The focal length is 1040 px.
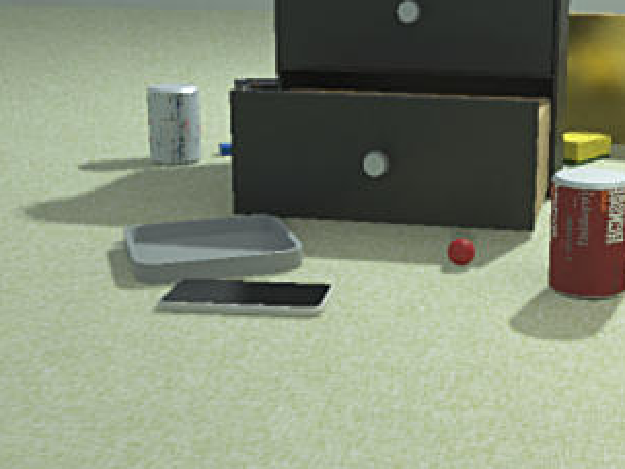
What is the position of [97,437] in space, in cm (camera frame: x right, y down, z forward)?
(-13.8, 13.1, 70.8)

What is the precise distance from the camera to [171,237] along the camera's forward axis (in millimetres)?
1153

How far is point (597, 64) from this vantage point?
1.60 metres

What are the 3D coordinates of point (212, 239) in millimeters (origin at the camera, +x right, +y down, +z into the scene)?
(-106, 5, 1145)

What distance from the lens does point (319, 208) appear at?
1.20 m

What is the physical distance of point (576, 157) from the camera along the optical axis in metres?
1.49

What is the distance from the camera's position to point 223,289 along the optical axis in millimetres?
967

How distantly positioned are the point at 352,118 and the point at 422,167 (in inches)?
3.74

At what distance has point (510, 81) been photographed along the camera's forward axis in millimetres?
1487

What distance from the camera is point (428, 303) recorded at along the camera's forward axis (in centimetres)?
93.8

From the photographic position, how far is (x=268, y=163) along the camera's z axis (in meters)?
1.20

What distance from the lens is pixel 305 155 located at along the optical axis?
1185mm

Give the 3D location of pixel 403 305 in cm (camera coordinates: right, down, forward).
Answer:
(8.2, 6.3, 93.5)
